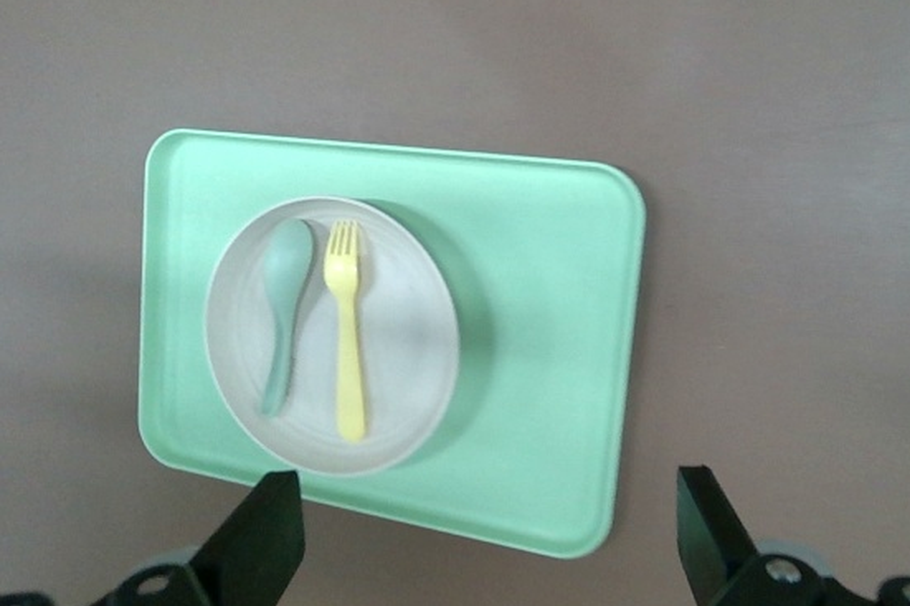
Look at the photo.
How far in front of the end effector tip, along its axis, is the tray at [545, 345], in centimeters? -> 26.1 centimeters
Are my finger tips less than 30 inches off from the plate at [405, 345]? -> yep
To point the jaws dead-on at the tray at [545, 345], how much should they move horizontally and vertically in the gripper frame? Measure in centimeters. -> right by 2.2 centimeters / down by 3.7 centimeters
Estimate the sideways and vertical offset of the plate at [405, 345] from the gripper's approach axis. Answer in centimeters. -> left by 7.6 centimeters / down by 4.2 centimeters
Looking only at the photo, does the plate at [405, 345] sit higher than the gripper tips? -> yep
